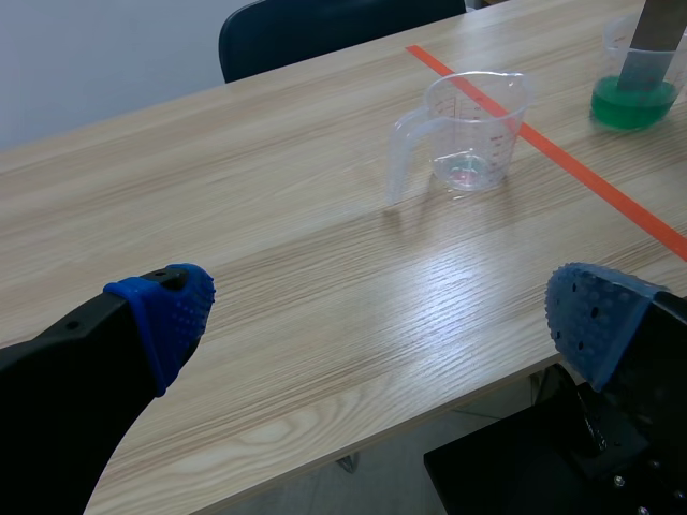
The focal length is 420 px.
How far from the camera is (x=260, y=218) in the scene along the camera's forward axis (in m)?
0.43

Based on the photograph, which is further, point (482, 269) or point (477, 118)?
point (477, 118)

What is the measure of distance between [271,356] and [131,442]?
111mm

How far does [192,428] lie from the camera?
293 millimetres

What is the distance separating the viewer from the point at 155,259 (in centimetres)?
41.3

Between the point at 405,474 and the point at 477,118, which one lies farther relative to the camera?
the point at 405,474

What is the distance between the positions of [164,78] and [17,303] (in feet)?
2.06

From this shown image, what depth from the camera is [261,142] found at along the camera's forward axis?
20.89 inches

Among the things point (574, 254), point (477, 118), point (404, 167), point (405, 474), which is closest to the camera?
point (574, 254)

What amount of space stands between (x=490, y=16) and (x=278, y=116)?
0.41 m

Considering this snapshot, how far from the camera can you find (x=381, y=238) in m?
0.39

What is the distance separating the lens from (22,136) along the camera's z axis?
2.095 ft

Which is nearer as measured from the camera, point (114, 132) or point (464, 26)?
point (114, 132)

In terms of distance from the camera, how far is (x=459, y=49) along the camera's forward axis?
0.63 m

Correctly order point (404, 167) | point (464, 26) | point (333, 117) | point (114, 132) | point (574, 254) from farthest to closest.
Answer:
1. point (464, 26)
2. point (114, 132)
3. point (333, 117)
4. point (404, 167)
5. point (574, 254)

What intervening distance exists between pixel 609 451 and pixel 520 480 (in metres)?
0.10

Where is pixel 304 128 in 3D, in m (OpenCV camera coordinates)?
(-0.055, -0.177, 0.539)

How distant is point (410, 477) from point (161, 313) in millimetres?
967

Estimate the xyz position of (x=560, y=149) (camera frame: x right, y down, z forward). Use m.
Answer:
(0.225, -0.123, 0.441)

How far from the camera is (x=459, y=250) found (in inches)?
14.51

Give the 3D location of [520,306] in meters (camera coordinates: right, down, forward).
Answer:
(0.133, 0.031, 0.323)

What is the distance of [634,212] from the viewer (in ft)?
1.21

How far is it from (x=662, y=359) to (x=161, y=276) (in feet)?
0.33
